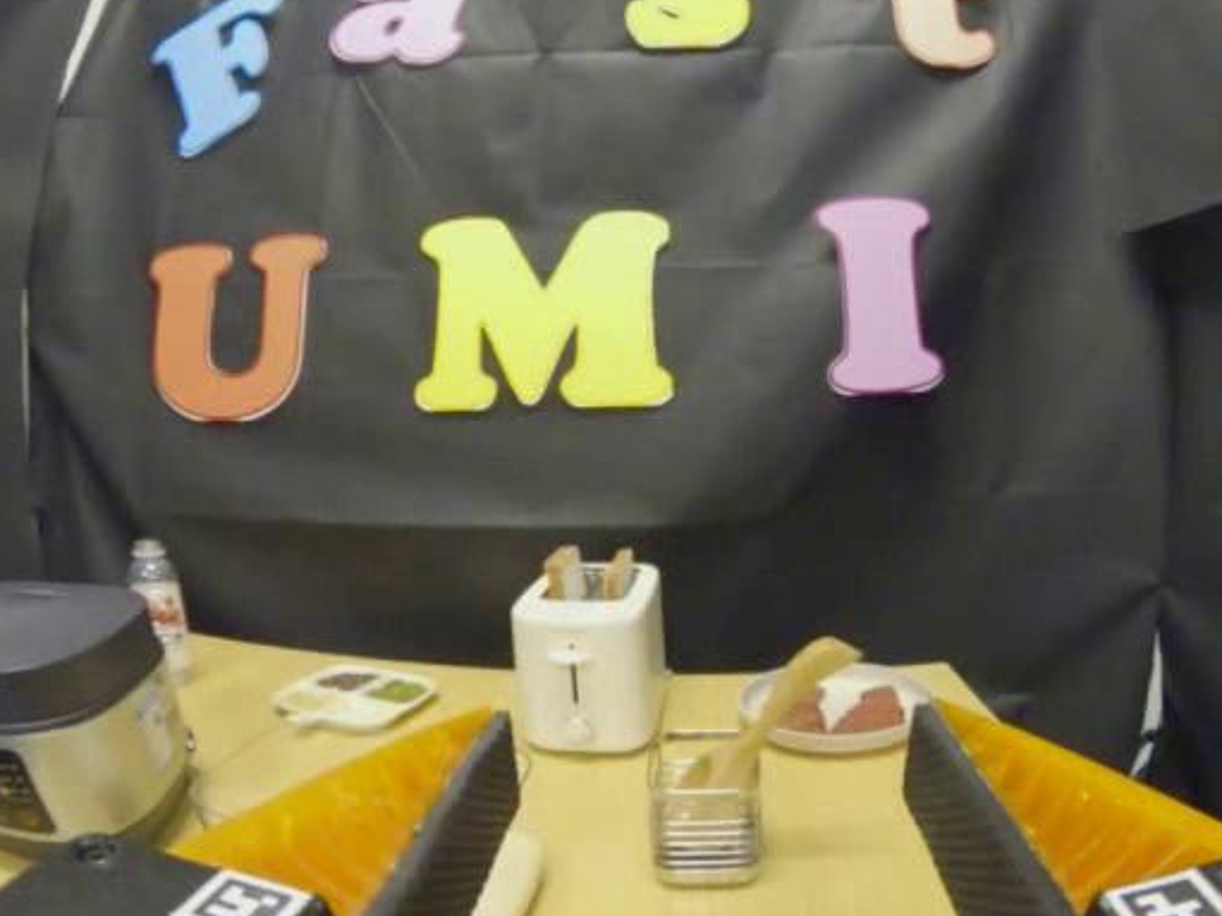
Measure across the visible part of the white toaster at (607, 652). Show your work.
Real size: about 14.3 cm
Opposite edges: (512, 652), (666, 652)
Size in pixels = 666 - 512 = 154 px
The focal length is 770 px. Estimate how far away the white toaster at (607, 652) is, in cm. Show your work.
Distance from the camera = focal length * real size / size in pixels = 770 * 14.3 / 154 = 71.5 cm
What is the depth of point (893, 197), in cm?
104.0
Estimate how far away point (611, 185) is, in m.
1.067
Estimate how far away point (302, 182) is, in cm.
102.7
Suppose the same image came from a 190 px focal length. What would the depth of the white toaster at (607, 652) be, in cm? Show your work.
Distance from the camera = focal length * real size / size in pixels = 190 * 14.3 / 154 = 17.6 cm
